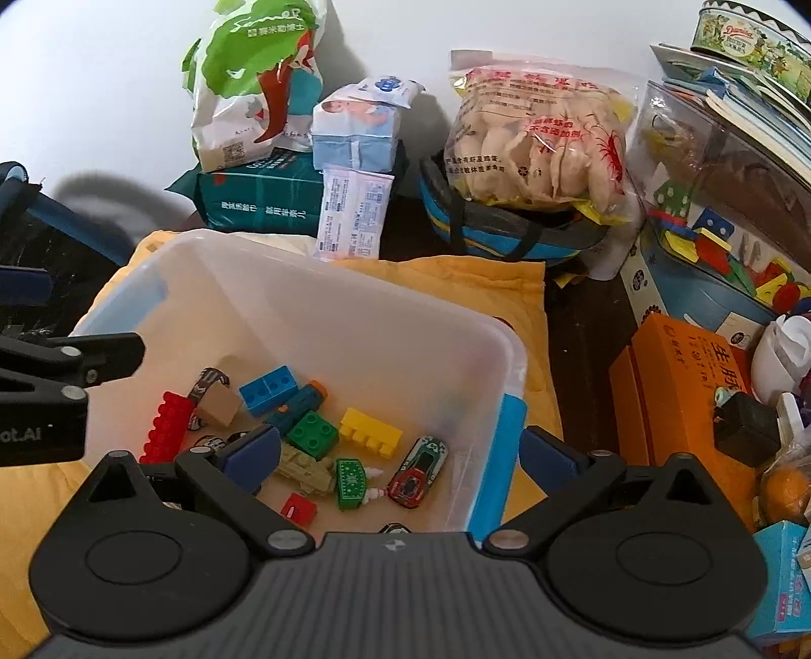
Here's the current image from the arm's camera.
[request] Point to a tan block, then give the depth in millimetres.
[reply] [220, 403], 287 mm
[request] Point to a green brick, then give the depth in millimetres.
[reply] [311, 431], 289 mm
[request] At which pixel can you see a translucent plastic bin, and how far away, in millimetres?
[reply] [324, 273], 233 mm
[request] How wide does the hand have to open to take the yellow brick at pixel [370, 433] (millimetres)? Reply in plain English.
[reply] I'd estimate 27 mm.
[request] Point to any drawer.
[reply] I can't find the drawer in this picture.
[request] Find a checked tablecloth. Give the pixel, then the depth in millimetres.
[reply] I don't see any checked tablecloth in this image.
